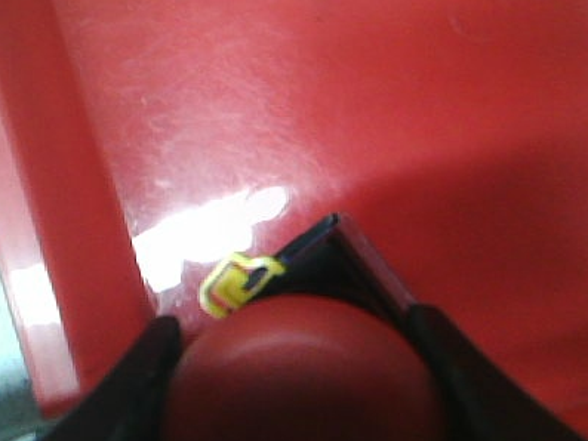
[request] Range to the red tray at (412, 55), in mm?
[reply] About 200 millimetres.
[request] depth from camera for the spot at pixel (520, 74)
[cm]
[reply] Roughly 19.8 centimetres.
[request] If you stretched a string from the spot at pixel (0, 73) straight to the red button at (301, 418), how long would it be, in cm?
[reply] Looks like 13.5 centimetres.
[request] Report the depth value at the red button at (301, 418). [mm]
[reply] Maybe 87 millimetres.
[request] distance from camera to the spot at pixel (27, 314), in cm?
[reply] Depth: 18.0 centimetres.
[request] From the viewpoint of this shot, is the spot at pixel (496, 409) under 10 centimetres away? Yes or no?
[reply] Yes
